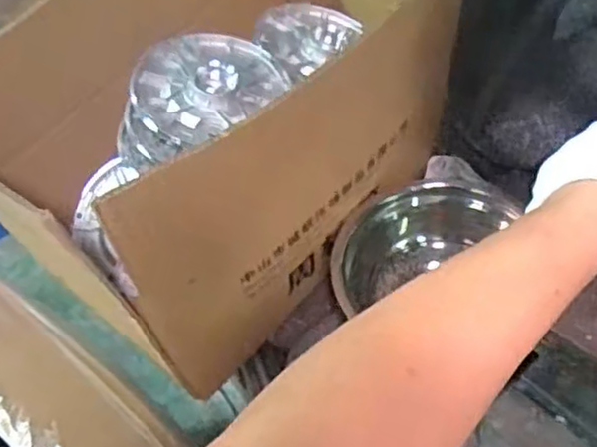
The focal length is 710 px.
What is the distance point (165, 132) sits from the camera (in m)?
0.60

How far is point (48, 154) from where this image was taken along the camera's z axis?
788 millimetres

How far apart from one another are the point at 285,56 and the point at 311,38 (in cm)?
3.6

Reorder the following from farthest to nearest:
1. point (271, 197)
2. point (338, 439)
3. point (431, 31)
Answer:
point (431, 31) > point (271, 197) > point (338, 439)

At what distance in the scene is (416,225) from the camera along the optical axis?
2.492ft

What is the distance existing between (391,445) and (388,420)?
11 mm

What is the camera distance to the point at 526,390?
63.4 centimetres

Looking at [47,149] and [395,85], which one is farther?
[47,149]

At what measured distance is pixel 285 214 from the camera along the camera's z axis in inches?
26.02

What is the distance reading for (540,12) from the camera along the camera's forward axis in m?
0.83

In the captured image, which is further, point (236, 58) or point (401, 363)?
point (236, 58)

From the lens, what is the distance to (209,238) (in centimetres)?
59.8

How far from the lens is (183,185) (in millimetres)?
536

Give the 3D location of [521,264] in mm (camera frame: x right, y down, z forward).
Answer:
(107, 20, 335)

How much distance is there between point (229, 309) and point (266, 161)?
0.18 meters

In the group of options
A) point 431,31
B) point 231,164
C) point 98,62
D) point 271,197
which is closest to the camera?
point 231,164

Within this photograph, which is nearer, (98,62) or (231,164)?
(231,164)

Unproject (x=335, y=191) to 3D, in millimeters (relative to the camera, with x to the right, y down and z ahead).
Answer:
(38, -32, 715)

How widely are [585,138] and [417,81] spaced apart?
33.6cm

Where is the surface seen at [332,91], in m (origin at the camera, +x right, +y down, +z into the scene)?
(0.029, -0.111, 0.592)

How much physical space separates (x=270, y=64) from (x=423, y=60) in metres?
0.17

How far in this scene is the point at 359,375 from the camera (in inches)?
12.09

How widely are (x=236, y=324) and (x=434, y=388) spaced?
435 mm
